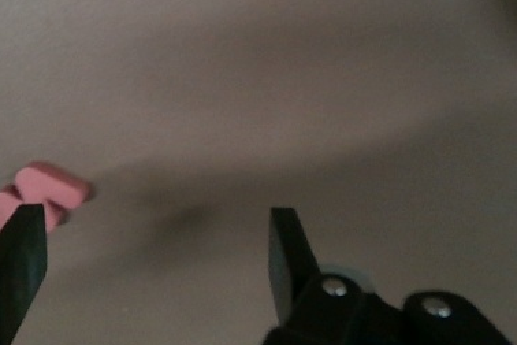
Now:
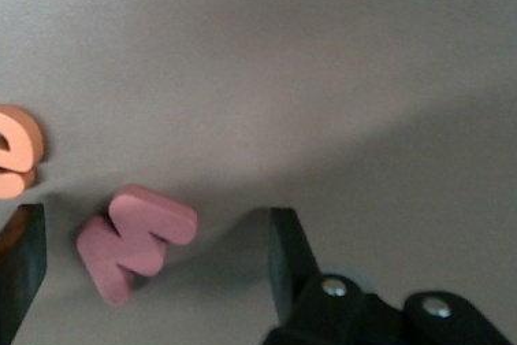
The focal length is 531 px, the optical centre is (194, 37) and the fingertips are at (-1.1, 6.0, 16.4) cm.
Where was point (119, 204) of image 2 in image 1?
[24, 175]
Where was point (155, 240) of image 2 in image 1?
[49, 204]
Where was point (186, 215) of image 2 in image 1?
[76, 186]
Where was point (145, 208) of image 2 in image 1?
[44, 179]
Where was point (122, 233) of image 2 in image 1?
[24, 198]
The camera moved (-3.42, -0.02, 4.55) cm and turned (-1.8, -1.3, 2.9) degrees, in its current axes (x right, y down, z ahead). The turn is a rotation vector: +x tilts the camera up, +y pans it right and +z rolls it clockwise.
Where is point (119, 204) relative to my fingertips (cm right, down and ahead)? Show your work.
In image 1: (24, 175)
Lens distortion: small
Corrected for the turn = (24, 175) rotated by (1.8, 1.3, -2.9) degrees = (45, 164)
Disparity in x = 45 - 119 = -74 px
Pixels from centre = 45 - 194 = -149 px
Depth = (focal length × move right - pixels from centre × move ahead) / disparity = (531 × (-3.42) - (-149) × 4.55) / (-74) = (-1816.02 - (-677.95)) / (-74) = -1138.07 / (-74) = 15.4 cm
Right of the camera = (x - centre x) × depth / focal length = (119 - 194) × 15.4 / 531 = -2.2 cm
Down from the camera = (y - centre y) × depth / focal length = (204 - 37) × 15.4 / 531 = 4.8 cm
Offset = (right, down, depth) - fingertips = (-2.2, 4.8, 15.4) - (-1.1, 6.0, 16.4) = (-1.1, -1.2, -1.0) cm
Between the fingers? maybe
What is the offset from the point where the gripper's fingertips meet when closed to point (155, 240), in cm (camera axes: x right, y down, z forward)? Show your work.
In image 1: (49, 204)
Lens distortion: small
Corrected for the turn = (49, 204) rotated by (1.8, 1.3, -2.9) degrees = (71, 192)
Disparity in x = 71 - 155 = -84 px
Pixels from centre = 71 - 194 = -123 px
Depth = (focal length × move right - pixels from centre × move ahead) / disparity = (531 × (-3.42) - (-123) × 4.55) / (-84) = (-1816.02 - (-559.65)) / (-84) = -1256.37 / (-84) = 15.0 cm
Right of the camera = (x - centre x) × depth / focal length = (155 - 194) × 15.0 / 531 = -1.1 cm
Down from the camera = (y - centre y) × depth / focal length = (240 - 37) × 15.0 / 531 = 5.7 cm
Offset = (right, down, depth) - fingertips = (-1.1, 5.7, 15.0) - (-1.1, 6.0, 16.4) = (0.0, -0.3, -1.4) cm
Between the fingers? yes
